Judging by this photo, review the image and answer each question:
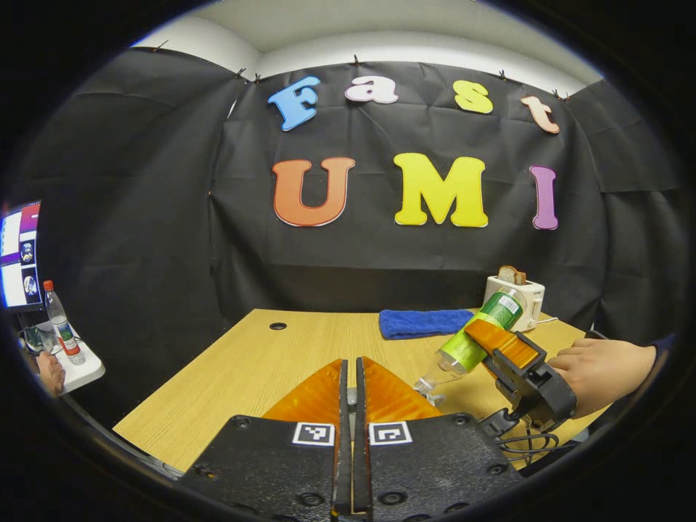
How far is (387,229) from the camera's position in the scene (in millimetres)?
742

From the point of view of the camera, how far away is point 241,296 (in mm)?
812

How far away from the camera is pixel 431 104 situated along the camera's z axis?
0.697m

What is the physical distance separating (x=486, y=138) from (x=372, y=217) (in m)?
0.609

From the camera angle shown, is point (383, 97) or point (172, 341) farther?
point (383, 97)

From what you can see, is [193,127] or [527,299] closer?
[527,299]

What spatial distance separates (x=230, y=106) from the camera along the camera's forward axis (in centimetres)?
75.4

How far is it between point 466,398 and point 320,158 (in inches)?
35.67

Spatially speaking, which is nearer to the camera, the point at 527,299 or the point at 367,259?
the point at 527,299

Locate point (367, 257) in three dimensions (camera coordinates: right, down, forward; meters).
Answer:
(0.065, -0.012, 0.750)

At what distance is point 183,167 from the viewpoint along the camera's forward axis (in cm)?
61.6

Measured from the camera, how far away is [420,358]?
18.23 inches

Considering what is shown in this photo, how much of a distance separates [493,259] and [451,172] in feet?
1.236

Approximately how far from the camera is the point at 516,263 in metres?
0.679

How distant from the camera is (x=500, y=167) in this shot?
26.24 inches

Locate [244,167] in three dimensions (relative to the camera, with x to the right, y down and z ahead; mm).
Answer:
(-404, -417, 777)

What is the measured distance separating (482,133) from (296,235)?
33.94 inches

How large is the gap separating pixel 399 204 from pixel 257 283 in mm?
597

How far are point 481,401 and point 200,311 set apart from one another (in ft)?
2.892

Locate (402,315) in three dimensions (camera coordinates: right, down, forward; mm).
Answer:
(164, 183, 661)

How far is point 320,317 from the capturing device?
71.9 centimetres
